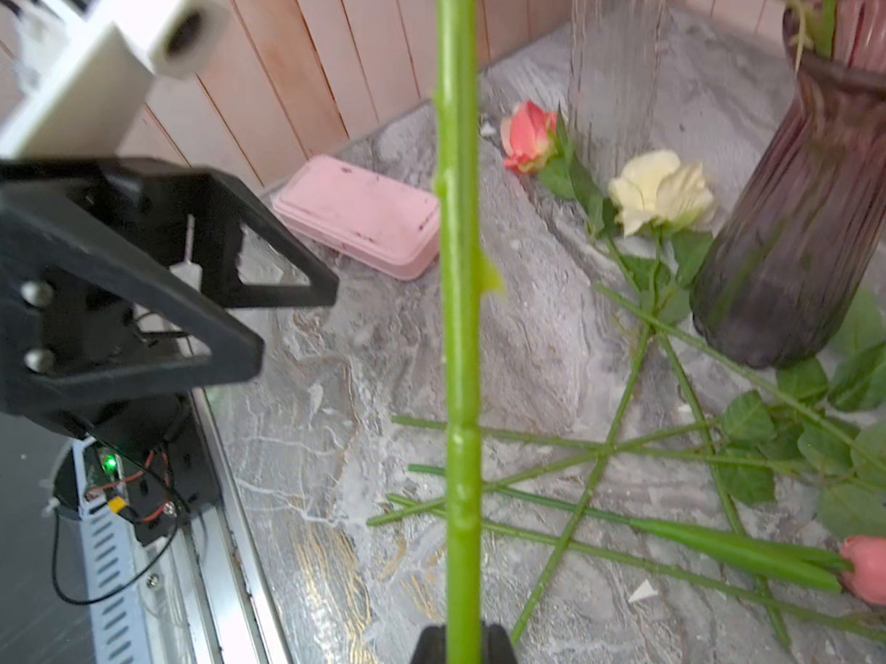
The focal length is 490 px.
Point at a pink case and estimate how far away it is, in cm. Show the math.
Position in the image: (361, 212)
Edges: (344, 253), (379, 174)
Size in the image = √((379 - 344)² + (253 - 174)²) = 86 px
Actual size ≈ 9.3 cm
Depth = focal length · actual size / size in the image = 490 · 9.3 / 86 = 53.0 cm
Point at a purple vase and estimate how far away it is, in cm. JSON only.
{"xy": [793, 248], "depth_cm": 30.8}
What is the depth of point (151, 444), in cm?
42.2
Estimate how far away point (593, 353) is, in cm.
41.5
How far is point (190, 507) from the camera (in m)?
0.40
